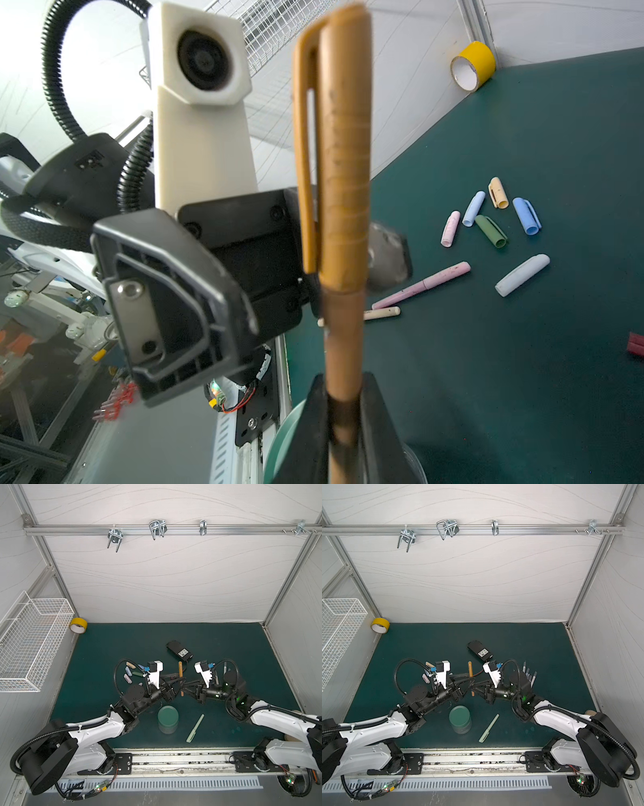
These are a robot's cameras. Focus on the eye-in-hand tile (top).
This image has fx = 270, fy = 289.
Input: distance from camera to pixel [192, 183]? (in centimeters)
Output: about 12.7 cm
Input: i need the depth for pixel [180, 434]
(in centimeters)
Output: about 49.1 cm
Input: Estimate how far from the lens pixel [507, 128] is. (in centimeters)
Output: about 45.3 cm
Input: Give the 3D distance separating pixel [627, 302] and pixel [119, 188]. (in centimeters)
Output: about 38.1 cm
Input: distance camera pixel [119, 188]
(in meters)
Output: about 0.168 m
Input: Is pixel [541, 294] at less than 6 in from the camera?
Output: no
